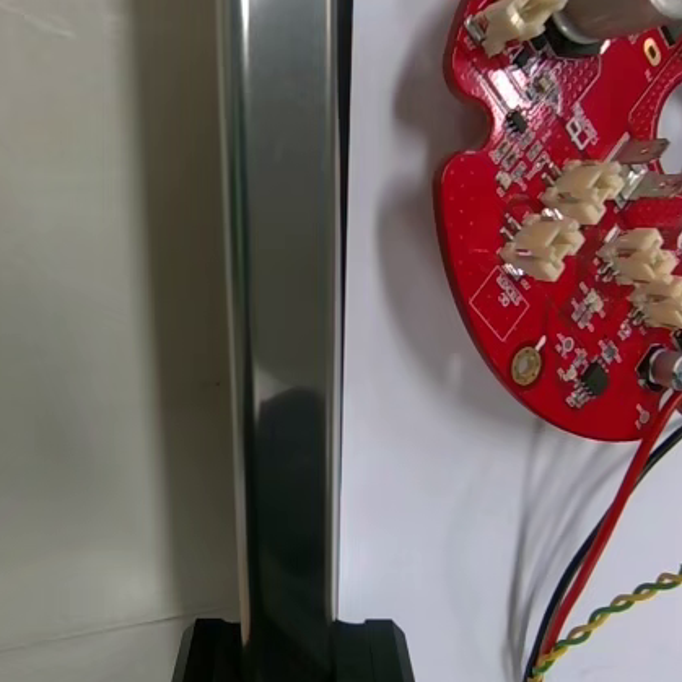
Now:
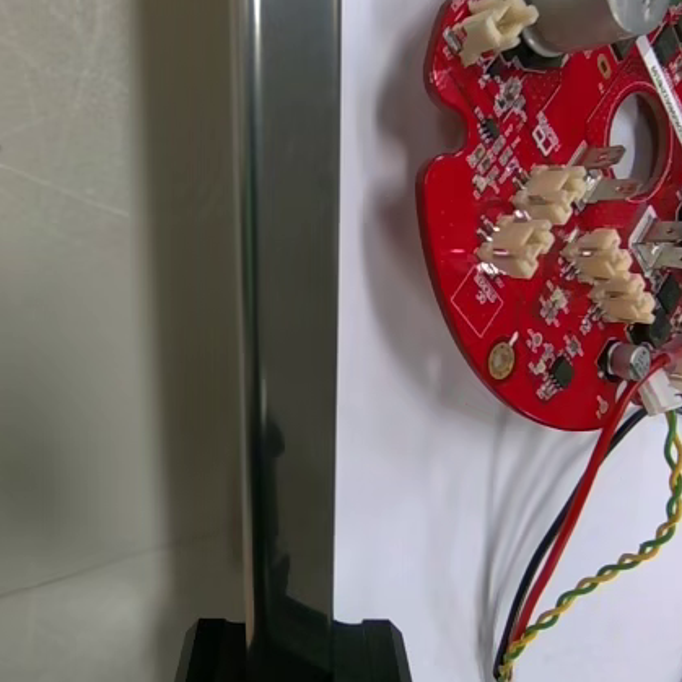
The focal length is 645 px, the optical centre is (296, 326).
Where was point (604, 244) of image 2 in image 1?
moved
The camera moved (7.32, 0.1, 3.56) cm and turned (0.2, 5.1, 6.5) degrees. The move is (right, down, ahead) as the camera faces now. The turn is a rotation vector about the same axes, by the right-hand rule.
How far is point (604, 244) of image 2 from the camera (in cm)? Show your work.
Match in image 1: it moved, so can't triangulate
Depth: about 10.5 cm
